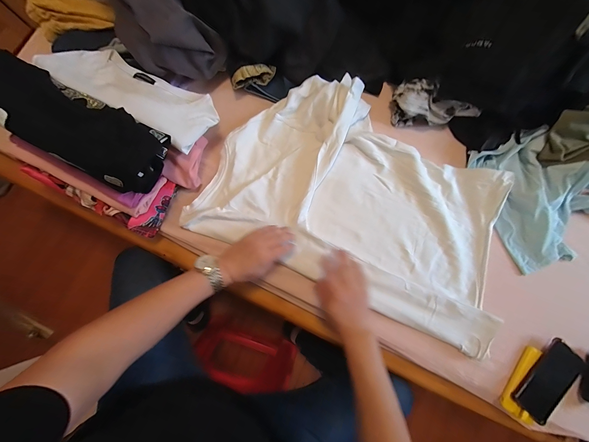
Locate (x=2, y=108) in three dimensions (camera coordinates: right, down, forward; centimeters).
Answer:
(-52.0, -20.0, 44.5)

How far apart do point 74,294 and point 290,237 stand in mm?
1073

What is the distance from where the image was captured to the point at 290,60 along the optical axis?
61.2cm

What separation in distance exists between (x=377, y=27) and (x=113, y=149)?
2.069 ft

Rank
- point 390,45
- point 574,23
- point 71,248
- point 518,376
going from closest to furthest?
1. point 574,23
2. point 518,376
3. point 390,45
4. point 71,248

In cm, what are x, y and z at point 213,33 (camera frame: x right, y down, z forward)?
(-18.4, -42.5, 56.5)

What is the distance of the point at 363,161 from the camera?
2.001ft

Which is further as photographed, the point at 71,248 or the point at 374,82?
the point at 71,248

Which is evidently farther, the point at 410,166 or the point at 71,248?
the point at 71,248

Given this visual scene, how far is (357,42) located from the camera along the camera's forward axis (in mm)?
602

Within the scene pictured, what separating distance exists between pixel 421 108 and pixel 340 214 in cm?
31.3

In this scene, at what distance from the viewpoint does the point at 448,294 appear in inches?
21.36

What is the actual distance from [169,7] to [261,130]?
0.296 metres

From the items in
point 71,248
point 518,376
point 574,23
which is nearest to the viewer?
point 574,23

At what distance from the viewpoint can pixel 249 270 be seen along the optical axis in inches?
19.16

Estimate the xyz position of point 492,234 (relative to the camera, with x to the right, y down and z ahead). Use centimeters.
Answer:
(46.1, 3.1, 58.2)

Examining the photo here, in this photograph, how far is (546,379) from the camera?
515mm

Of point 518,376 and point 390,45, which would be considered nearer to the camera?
point 518,376

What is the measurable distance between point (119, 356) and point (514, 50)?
33.52 inches

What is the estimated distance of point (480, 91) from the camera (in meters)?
0.546

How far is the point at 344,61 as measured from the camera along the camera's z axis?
619mm

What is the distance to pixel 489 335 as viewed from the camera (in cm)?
50.7

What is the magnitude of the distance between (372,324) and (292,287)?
0.193 metres
